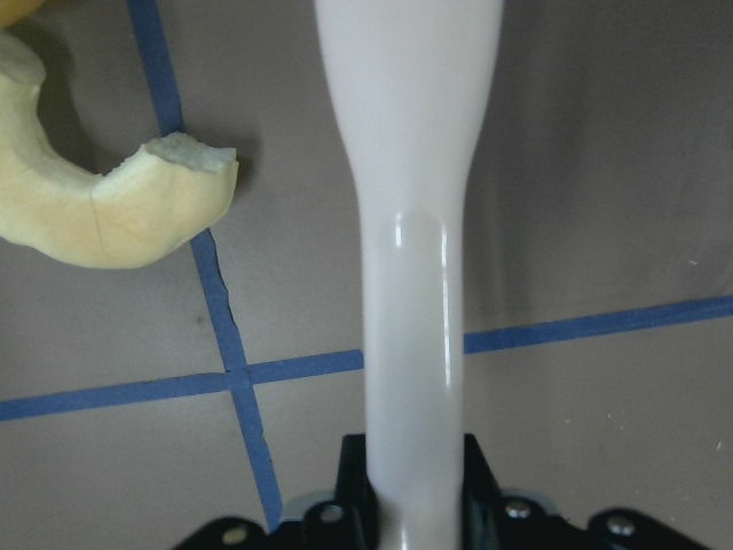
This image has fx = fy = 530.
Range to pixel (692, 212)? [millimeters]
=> I'd say 208 millimeters.
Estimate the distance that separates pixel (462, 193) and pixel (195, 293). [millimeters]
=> Approximately 137 millimeters.
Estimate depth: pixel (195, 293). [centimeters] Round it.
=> Roughly 22 centimeters.
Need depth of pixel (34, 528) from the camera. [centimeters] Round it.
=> Depth: 26 centimeters.
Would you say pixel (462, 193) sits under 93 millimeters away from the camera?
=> no
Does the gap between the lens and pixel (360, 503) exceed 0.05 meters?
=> yes
